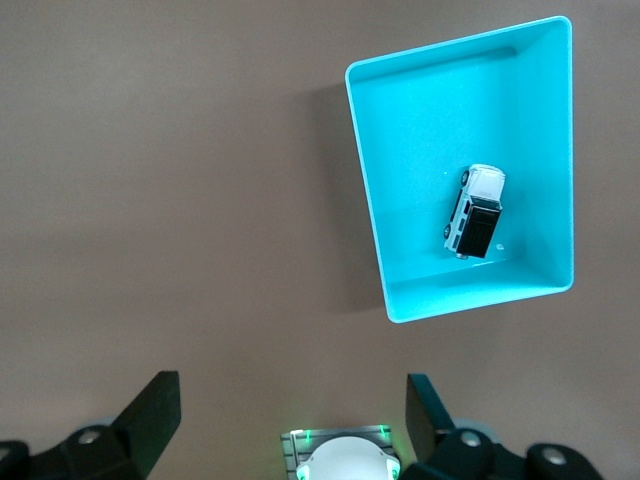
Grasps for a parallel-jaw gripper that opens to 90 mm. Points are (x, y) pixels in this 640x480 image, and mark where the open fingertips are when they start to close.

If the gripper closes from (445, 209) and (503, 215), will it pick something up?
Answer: Yes

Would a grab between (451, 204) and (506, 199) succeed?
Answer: Yes

